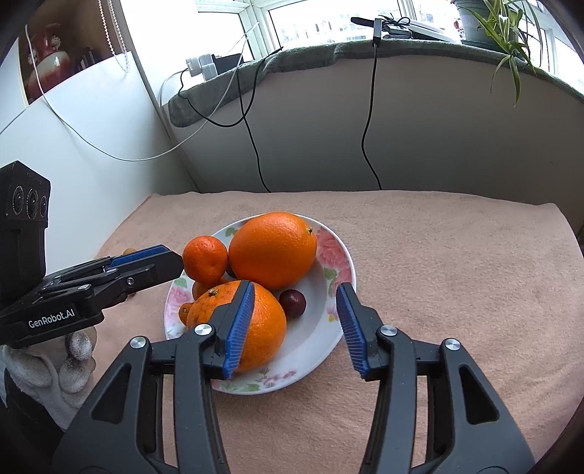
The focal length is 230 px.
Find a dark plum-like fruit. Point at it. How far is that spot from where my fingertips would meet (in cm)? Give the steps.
Where the fingertips would meet: at (295, 291), depth ≈ 12.9 cm
Dark plum-like fruit: at (292, 300), depth ≈ 17.2 cm
Ahead = object depth − fingertip depth = 17.2 − 12.9 = 4.3 cm
Right of the fingertips ≈ -0.1 cm
Down from the fingertips ≈ 1.9 cm
Distance = √(ahead² + right² + down²) = √(4.3² + (-0.1)² + 1.9²) = 4.7 cm
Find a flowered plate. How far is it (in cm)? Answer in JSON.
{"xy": [311, 336], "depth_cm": 15.1}
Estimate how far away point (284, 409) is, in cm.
12.5
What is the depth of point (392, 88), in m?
0.274
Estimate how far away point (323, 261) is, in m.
0.194
